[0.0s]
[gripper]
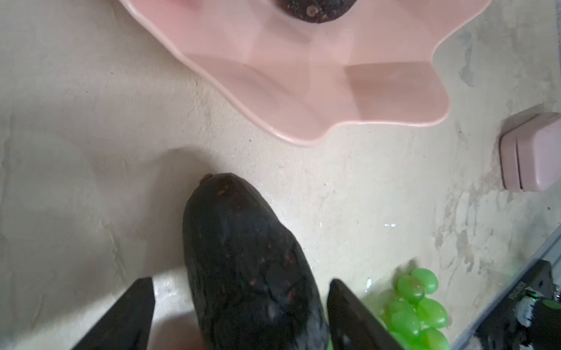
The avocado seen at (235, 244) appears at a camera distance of 103 millimeters.
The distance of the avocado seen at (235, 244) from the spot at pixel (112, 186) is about 65 millimeters.
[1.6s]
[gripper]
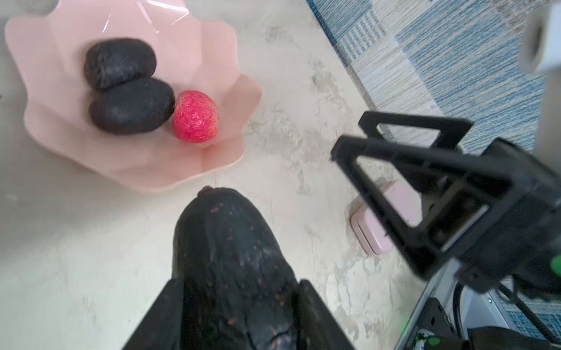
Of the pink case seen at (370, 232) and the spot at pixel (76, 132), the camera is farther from the pink case seen at (370, 232).
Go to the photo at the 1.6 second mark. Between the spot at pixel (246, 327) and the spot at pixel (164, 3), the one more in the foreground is the spot at pixel (246, 327).
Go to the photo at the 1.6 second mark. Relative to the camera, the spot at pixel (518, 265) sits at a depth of 147 millimeters.
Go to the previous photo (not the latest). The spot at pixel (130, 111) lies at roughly 112 millimeters from the camera.
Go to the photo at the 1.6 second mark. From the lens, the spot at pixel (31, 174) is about 203 millimeters away.
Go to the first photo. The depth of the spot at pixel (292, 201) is 175 millimeters.
